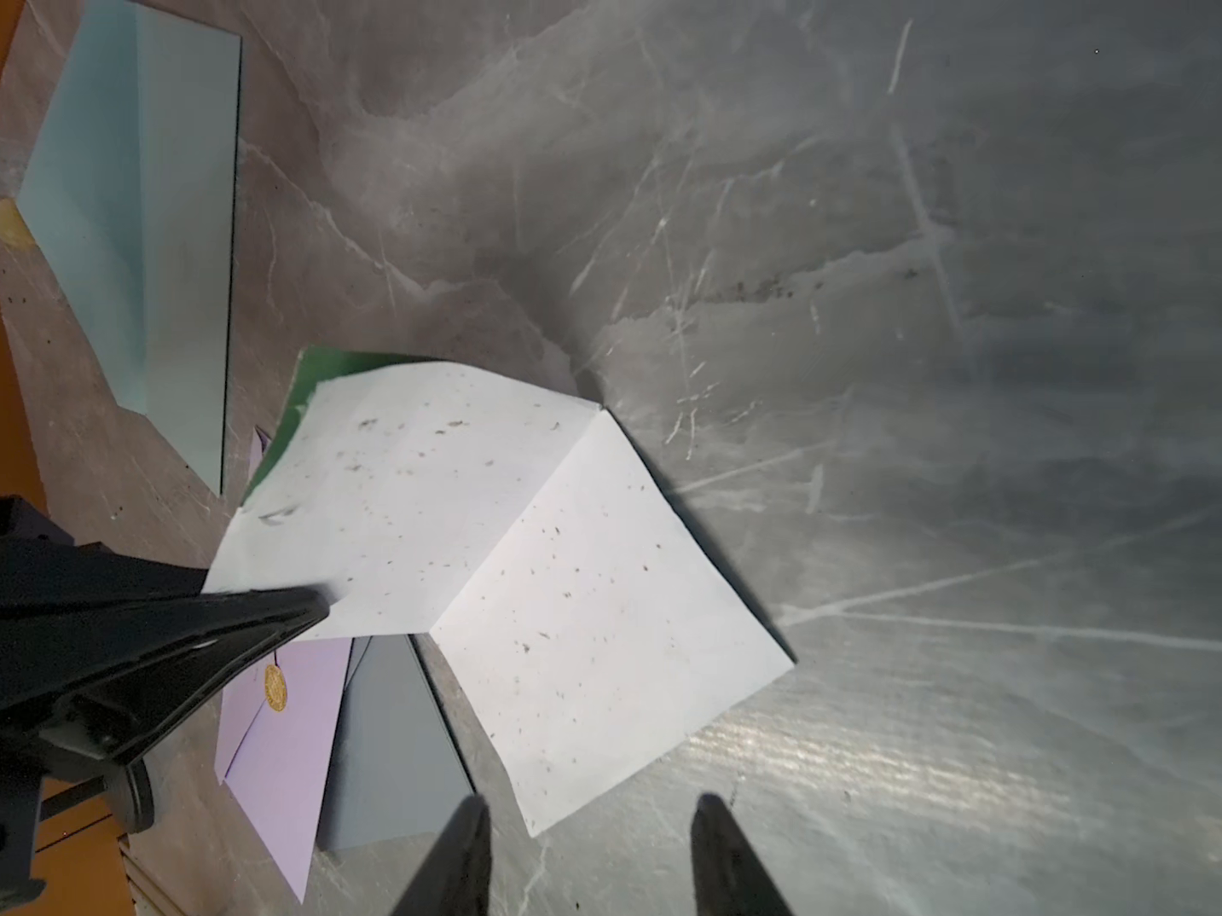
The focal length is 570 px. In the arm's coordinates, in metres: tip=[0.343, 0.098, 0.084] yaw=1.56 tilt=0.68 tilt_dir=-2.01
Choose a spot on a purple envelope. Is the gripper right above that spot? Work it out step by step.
Purple envelope: pixel (286, 744)
Spot straight below the gripper: (760, 655)
Gap right in the picture ≈ -0.250 m
Gap up in the picture ≈ -0.116 m
Picture right, in the arm's axes = (cos(yaw), sin(yaw)) = (cos(1.56), sin(1.56)) = (0.011, 1.000)
Picture up, in the arm's axes = (-sin(yaw), cos(yaw)) = (-1.000, 0.011)
Move = gap right × picture right + gap up × picture up = -0.250 × (0.011, 1.000) + (-0.116) × (-1.000, 0.011) = (0.113, -0.251) m
Target = tip + move = (0.343, 0.098) + (0.113, -0.251) = (0.456, -0.153) m
Distance to move = √(0.113² + (-0.251)²) = 0.275 m
Lined up (within 0.02 m)? 0.275 ≥ 0.02, so no
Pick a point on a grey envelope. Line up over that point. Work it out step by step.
Grey envelope: pixel (384, 762)
Spot straight below the gripper: (760, 655)
Gap right in the picture ≈ -0.178 m
Gap up in the picture ≈ -0.103 m
Picture right, in the arm's axes = (cos(yaw), sin(yaw)) = (cos(1.56), sin(1.56)) = (0.011, 1.000)
Picture up, in the arm's axes = (-sin(yaw), cos(yaw)) = (-1.000, 0.011)
Move = gap right × picture right + gap up × picture up = -0.178 × (0.011, 1.000) + (-0.103) × (-1.000, 0.011) = (0.101, -0.179) m
Target = tip + move = (0.343, 0.098) + (0.101, -0.179) = (0.444, -0.081) m
Distance to move = √(0.101² + (-0.179)²) = 0.206 m
Lined up before moving (within 0.02 m)? 0.206 ≥ 0.02, so no
